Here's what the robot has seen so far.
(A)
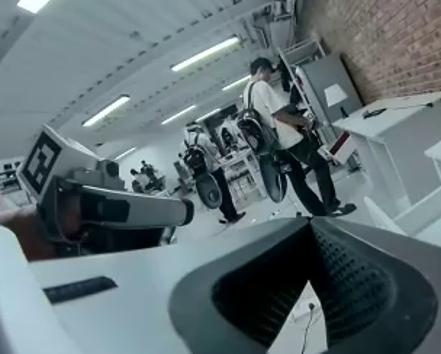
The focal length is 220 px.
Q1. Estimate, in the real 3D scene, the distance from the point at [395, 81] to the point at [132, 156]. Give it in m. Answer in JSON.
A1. {"estimate_m": 4.90}

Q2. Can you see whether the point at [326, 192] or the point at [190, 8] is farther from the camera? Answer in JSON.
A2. {"estimate": "point at [190, 8]"}

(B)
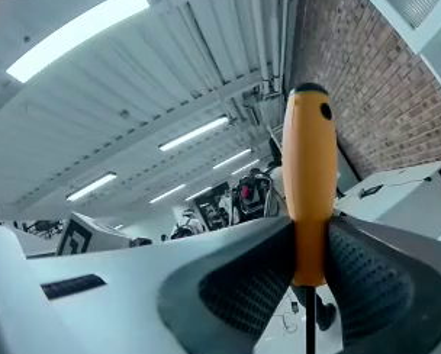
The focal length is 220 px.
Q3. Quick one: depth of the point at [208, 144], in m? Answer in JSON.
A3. {"estimate_m": 4.43}

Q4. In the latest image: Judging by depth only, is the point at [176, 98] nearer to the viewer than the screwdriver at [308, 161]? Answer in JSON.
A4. {"estimate": false}

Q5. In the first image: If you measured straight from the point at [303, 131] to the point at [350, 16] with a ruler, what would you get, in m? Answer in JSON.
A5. {"estimate_m": 1.23}

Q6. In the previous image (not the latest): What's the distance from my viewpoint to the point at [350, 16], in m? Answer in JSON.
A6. {"estimate_m": 1.41}

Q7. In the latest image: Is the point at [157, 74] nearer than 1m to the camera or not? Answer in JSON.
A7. {"estimate": false}

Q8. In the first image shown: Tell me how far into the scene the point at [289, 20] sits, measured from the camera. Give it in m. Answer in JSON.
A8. {"estimate_m": 3.02}

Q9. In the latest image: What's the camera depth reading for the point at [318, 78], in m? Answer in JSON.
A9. {"estimate_m": 2.01}

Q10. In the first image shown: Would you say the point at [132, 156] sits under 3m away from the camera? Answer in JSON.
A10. {"estimate": false}

